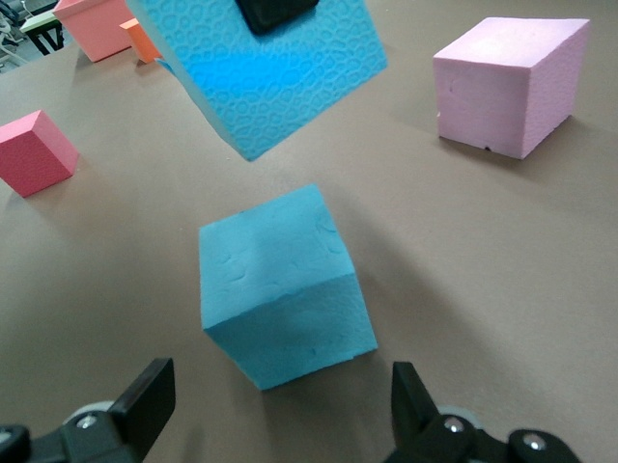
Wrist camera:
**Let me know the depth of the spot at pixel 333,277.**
about 140 millimeters

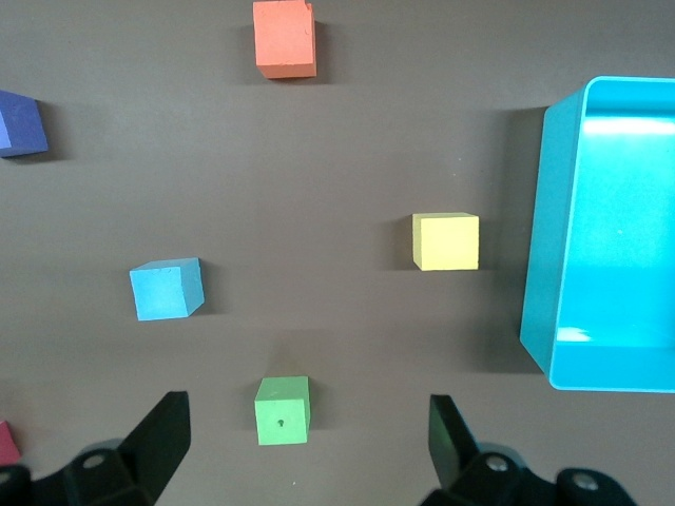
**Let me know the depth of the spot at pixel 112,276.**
about 528 millimeters

